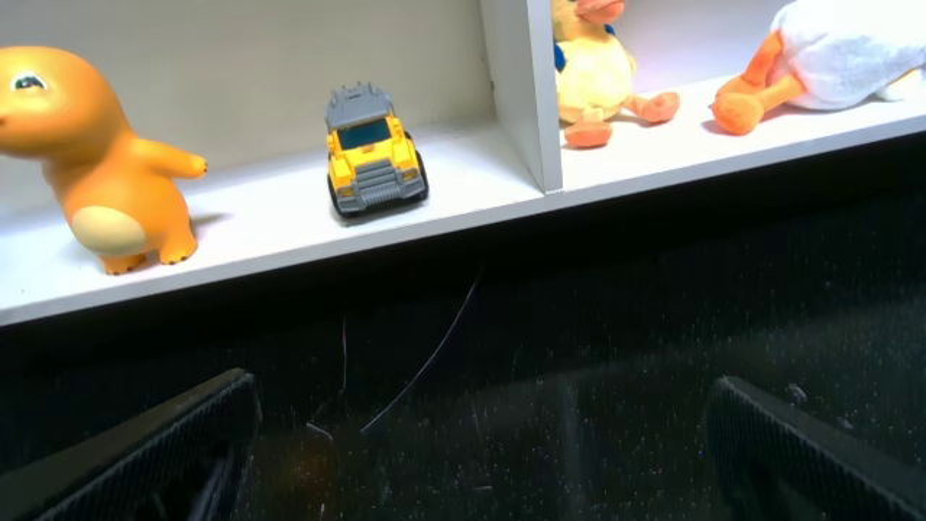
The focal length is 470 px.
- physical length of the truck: 0.079 metres
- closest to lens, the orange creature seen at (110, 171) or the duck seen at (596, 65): the orange creature
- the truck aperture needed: 0.053 metres
